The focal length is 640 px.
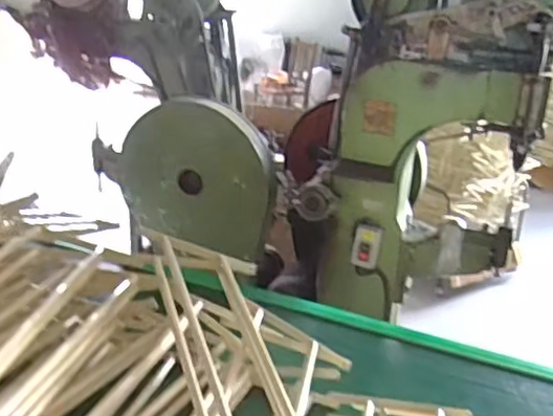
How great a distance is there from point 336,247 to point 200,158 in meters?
0.46

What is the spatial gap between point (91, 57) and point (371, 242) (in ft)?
3.57

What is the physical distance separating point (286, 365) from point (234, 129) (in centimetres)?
79.9

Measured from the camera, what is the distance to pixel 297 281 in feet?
6.89

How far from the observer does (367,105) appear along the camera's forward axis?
5.562 feet

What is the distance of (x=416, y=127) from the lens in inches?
66.57

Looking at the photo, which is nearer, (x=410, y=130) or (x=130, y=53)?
(x=410, y=130)

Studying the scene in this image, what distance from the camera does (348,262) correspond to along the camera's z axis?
1.83 meters

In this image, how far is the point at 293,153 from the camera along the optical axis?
6.982 ft

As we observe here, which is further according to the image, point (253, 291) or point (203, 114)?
point (203, 114)

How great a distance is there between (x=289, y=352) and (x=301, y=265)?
94.5 centimetres

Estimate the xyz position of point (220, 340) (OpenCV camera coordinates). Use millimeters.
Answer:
(-97, 234, 1152)

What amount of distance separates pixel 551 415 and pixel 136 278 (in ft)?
2.64

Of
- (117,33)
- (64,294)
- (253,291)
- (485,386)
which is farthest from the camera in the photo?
(117,33)

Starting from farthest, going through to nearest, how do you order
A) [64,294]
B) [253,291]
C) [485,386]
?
[253,291] → [485,386] → [64,294]

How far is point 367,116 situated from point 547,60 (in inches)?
19.92

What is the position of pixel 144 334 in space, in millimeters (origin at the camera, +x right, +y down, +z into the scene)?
(-230, 224, 1159)

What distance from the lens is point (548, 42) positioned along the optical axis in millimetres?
1614

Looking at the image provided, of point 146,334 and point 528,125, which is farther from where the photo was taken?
point 528,125

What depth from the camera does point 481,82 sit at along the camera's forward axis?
163.6 cm

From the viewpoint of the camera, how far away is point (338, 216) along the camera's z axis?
180.2 cm

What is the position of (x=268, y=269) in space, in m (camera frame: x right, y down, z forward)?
(-0.022, 0.196, 2.041)

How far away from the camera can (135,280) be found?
117.4cm
